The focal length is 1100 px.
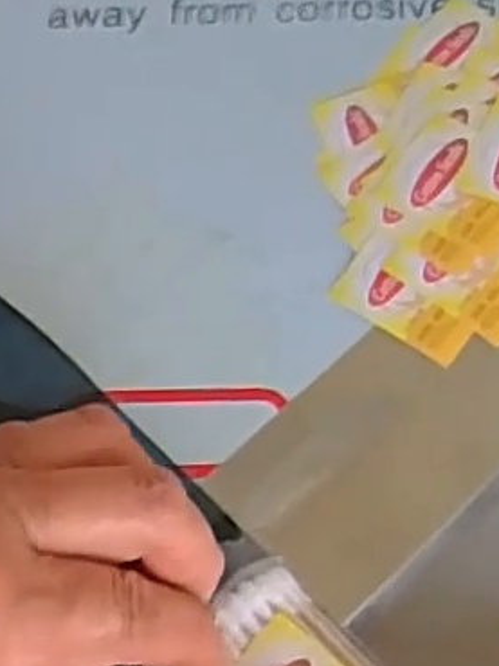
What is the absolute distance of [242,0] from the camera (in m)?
0.384

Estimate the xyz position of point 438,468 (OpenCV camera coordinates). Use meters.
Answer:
(0.053, 0.038, 0.300)

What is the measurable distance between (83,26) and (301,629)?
0.226 meters

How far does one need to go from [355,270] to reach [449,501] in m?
0.077

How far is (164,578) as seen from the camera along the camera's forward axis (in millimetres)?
255

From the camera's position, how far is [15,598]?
21.6 cm

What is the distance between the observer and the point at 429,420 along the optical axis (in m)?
0.309

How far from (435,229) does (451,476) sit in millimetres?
79

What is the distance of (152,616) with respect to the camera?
0.242m

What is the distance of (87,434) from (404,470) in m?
0.094

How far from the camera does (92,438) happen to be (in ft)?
0.835

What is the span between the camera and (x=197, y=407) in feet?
1.039

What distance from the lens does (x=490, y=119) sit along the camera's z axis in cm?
35.0

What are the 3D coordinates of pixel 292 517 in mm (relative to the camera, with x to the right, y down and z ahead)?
(12, 50, 297)

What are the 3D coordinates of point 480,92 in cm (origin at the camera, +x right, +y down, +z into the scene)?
(7.5, -7.8, 35.4)

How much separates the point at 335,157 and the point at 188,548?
0.150m

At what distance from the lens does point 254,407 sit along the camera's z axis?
1.035 ft
